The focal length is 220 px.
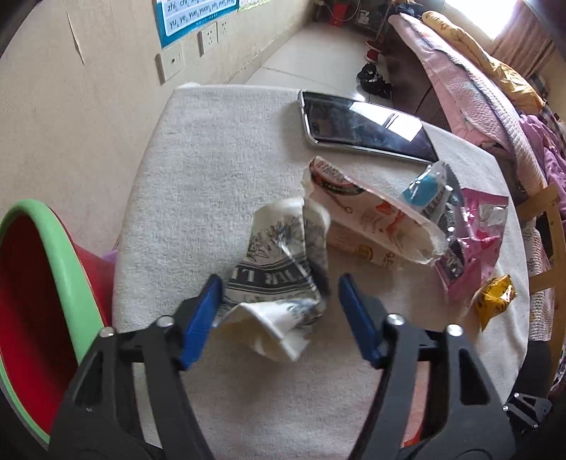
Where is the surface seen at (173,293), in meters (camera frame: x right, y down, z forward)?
(-0.068, 0.045, 0.120)

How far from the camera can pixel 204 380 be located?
0.336 ft

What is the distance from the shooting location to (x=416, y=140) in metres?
0.193

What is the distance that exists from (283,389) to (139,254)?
0.425ft

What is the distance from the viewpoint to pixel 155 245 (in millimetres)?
128

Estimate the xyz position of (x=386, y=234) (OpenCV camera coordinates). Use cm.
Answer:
(6.6, 0.7, 12.6)

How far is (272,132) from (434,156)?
17.9 centimetres

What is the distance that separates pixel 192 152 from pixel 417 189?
179mm

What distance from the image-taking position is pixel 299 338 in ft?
0.306

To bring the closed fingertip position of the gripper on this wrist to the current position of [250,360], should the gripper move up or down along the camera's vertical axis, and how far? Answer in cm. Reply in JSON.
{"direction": "down", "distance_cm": 4.9}

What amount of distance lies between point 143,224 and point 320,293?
0.125m

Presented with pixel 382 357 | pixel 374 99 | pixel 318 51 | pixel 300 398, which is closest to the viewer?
pixel 382 357

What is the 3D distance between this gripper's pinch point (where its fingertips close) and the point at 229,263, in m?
0.034

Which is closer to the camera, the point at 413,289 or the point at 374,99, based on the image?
the point at 413,289

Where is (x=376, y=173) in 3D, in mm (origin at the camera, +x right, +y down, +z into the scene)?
(83, -43, 175)

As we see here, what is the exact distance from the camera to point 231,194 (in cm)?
14.9

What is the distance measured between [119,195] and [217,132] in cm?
41.7

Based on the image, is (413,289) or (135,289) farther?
(413,289)

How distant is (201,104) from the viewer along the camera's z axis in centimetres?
17.9

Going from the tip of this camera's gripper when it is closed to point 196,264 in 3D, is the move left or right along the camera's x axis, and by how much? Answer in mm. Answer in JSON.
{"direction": "left", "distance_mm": 54}

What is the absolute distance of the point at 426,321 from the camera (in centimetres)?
13.4

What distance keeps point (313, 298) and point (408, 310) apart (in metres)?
0.096

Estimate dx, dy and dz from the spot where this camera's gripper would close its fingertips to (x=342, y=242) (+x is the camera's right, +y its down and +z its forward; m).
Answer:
(0.039, -0.022, 0.005)

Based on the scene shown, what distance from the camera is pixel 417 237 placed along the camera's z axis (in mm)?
119

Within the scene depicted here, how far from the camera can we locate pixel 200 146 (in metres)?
0.161

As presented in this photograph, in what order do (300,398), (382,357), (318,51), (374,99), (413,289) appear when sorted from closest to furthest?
1. (382,357)
2. (300,398)
3. (413,289)
4. (374,99)
5. (318,51)

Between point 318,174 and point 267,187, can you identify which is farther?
point 267,187
